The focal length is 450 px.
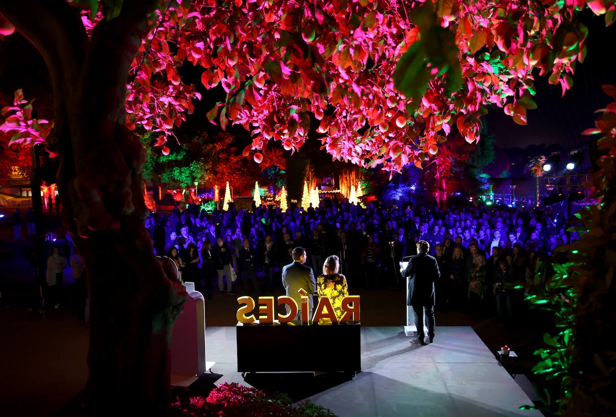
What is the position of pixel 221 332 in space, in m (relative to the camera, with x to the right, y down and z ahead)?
(-1.69, 2.41, 8.72)

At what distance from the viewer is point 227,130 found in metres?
31.2

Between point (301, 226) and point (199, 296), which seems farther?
point (301, 226)

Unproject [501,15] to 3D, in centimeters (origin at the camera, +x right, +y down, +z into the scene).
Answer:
(187, -186, 433)

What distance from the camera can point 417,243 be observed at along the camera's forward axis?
324 inches

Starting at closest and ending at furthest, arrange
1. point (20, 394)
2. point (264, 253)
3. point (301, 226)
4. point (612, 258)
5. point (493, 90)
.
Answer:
point (612, 258)
point (493, 90)
point (20, 394)
point (264, 253)
point (301, 226)

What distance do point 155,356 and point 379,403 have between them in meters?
3.36

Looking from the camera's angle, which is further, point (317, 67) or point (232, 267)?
point (232, 267)

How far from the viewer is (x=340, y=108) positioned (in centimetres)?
600

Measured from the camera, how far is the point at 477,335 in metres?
8.16

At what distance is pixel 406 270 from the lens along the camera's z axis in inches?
315

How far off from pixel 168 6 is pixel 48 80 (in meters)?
16.0

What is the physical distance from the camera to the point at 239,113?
20.0 feet

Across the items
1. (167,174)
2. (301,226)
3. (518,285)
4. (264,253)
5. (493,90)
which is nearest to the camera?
(518,285)

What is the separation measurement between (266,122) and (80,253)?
2843 mm

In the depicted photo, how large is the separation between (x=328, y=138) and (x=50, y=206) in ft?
111

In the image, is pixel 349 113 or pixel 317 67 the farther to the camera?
pixel 349 113

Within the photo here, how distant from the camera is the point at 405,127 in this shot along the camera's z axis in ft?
17.1

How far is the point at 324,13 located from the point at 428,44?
83.4 inches

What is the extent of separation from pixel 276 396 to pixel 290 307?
108 inches

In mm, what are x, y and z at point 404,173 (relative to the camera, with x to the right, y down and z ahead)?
(7408, -2716, 34344)

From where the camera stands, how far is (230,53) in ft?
15.5

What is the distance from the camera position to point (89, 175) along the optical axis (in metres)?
2.93
